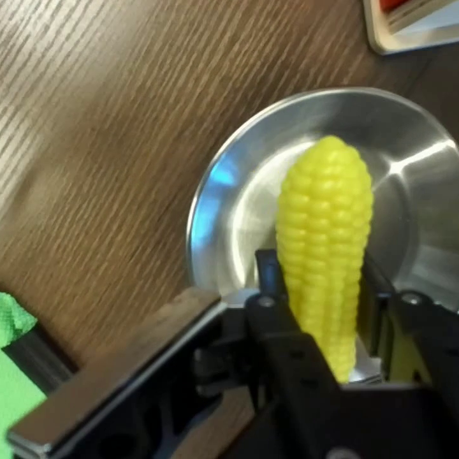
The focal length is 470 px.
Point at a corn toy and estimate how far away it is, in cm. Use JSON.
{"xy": [325, 211], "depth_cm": 14.8}
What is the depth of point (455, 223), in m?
0.237
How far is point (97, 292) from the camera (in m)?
0.229
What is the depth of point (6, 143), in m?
0.210
